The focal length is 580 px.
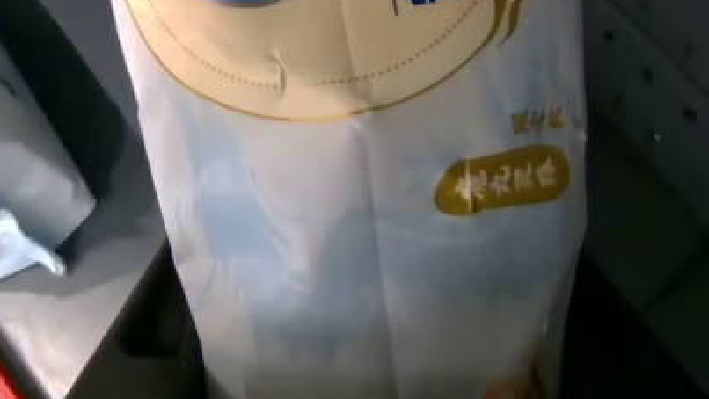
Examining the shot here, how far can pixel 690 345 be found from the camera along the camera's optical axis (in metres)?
0.282

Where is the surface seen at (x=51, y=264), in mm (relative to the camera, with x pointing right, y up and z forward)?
(-127, -27, 235)

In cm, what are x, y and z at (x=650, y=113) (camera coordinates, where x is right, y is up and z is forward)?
(13.6, 4.0, 27.9)

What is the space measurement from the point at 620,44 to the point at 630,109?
34 millimetres

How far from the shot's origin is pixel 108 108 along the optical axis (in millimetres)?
269

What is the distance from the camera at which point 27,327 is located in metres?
0.241

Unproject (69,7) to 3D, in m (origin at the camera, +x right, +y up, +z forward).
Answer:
(-0.143, 0.096, 0.282)

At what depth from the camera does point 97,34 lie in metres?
0.279

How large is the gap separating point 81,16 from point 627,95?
0.267 meters

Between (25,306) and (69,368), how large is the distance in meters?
0.034

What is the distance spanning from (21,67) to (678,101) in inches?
11.97

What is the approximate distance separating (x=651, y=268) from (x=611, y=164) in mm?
53

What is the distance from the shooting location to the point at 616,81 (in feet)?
0.928

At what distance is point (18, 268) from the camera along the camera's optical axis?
0.781ft

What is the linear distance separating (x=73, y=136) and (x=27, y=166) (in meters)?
0.075

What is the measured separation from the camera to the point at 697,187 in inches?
11.15

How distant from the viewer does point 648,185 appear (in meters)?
0.296

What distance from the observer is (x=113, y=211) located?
0.840 feet
